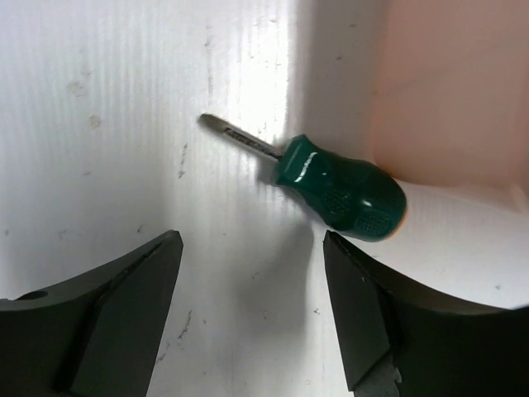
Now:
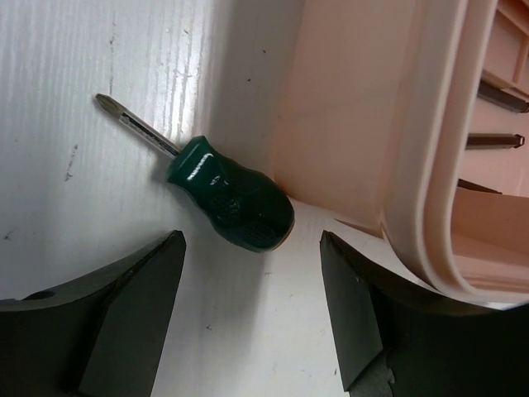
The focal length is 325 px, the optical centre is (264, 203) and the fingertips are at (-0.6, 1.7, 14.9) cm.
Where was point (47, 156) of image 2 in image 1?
[163, 155]
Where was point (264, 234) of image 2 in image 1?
[377, 223]
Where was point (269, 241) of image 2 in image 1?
[384, 229]
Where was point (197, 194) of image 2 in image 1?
[308, 192]
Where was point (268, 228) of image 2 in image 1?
[381, 217]
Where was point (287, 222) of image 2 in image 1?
[400, 207]
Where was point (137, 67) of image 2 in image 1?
[231, 64]
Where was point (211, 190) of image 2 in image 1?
[320, 186]
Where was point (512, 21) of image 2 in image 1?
out of view
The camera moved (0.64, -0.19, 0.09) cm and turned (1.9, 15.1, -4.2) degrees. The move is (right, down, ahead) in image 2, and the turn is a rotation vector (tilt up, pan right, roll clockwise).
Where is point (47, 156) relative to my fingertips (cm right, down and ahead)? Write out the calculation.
Match in image 1: (163, 155)
Lens distortion: small, but there's too little parallax to triangulate reliably
Estimated depth ~ 12.7 cm
Right of the camera = (x - centre x) * depth / focal length = (47 - 264) * 12.7 / 325 = -8.5 cm
Down from the camera = (y - centre y) * depth / focal length = (156 - 203) * 12.7 / 325 = -1.8 cm
Offset = (right, down, depth) - fingertips = (-8.5, -1.8, 12.7) - (-0.6, 1.7, 14.9) = (-7.9, -3.5, -2.2) cm
Is that point where the fingertips would close? no
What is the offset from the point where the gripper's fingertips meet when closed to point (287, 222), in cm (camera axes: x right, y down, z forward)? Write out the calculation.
Match in image 1: (400, 207)
Lens distortion: too large to triangulate
Estimated depth ~ 14.4 cm
Right of the camera = (x - centre x) * depth / focal length = (287 - 264) * 14.4 / 325 = 1.0 cm
Down from the camera = (y - centre y) * depth / focal length = (222 - 203) * 14.4 / 325 = 0.8 cm
Offset = (right, down, depth) - fingertips = (1.0, 0.8, 14.4) - (-0.6, 1.7, 14.9) = (1.6, -0.9, -0.5) cm
Is that point where the fingertips would close? yes
